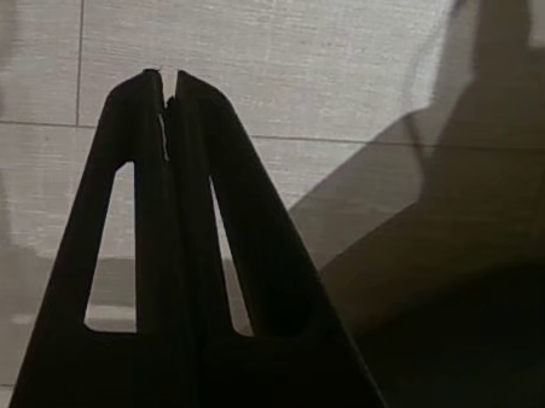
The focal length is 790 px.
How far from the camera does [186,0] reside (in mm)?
420

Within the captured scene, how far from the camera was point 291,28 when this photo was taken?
0.440 m

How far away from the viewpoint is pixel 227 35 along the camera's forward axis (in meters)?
0.434

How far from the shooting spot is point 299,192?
0.491 m

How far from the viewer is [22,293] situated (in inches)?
19.39

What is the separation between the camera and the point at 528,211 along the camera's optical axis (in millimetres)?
528

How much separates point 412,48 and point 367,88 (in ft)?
0.106

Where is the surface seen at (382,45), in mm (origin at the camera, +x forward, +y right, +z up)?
(455, 59, 90)

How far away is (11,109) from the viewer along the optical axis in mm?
431

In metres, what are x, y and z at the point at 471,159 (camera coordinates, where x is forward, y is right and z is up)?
(0.502, 0.114, 0.028)

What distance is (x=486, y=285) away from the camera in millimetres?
548

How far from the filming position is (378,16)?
17.56 inches

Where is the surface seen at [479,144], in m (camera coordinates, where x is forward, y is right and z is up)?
(0.498, 0.117, 0.037)
